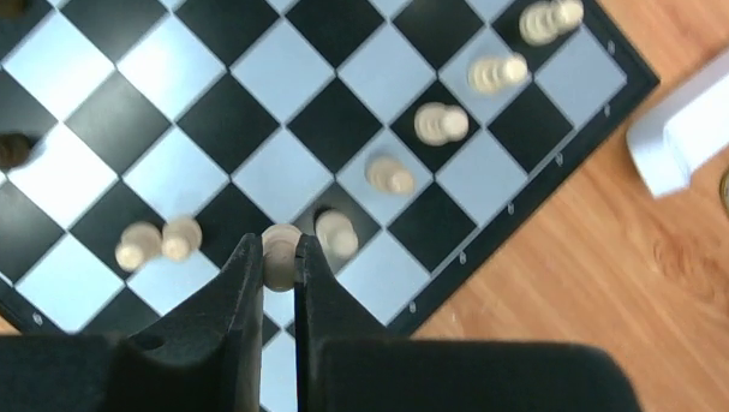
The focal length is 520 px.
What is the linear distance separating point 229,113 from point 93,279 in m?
0.091

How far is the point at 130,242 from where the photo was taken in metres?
0.186

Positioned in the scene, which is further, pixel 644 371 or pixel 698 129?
pixel 644 371

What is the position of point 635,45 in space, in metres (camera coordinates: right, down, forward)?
(0.132, -0.079, 0.265)

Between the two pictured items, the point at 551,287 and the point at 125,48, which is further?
the point at 551,287

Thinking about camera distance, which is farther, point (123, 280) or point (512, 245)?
point (512, 245)

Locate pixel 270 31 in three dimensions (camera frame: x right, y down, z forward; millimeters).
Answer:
(-39, -72, 208)

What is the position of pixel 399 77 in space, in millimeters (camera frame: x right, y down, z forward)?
(14, -55, 223)

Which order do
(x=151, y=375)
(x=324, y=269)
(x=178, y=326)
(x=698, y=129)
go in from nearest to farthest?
(x=151, y=375)
(x=178, y=326)
(x=324, y=269)
(x=698, y=129)

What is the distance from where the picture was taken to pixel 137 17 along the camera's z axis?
194 mm

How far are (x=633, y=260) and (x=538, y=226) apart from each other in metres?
0.056

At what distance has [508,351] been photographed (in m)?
0.035

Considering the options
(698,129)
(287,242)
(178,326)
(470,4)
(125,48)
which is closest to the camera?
(178,326)

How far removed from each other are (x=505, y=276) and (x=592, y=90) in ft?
0.317

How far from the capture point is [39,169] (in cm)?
19.5

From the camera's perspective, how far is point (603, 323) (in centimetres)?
28.4

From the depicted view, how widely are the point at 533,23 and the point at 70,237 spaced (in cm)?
21.4

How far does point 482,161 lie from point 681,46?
0.124 meters

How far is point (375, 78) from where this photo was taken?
0.221m

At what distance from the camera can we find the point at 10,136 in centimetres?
18.4

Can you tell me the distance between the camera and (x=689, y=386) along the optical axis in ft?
0.992

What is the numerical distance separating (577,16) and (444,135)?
6.9 centimetres

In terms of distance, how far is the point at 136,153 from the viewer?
0.664ft
